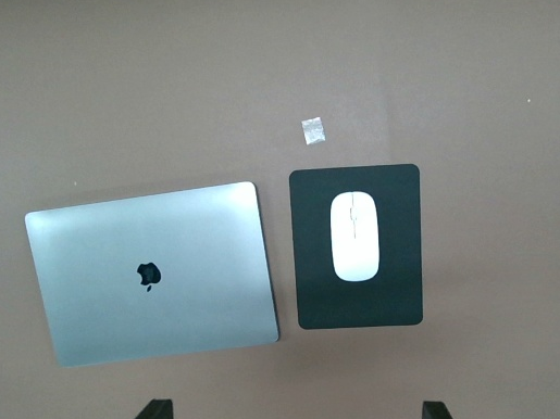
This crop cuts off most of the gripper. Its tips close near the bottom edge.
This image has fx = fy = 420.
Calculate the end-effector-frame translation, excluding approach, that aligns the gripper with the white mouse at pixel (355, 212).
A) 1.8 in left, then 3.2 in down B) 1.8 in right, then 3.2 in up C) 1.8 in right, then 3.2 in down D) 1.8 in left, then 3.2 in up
B

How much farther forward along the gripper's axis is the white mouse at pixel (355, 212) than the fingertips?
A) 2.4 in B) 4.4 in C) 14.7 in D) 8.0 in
C

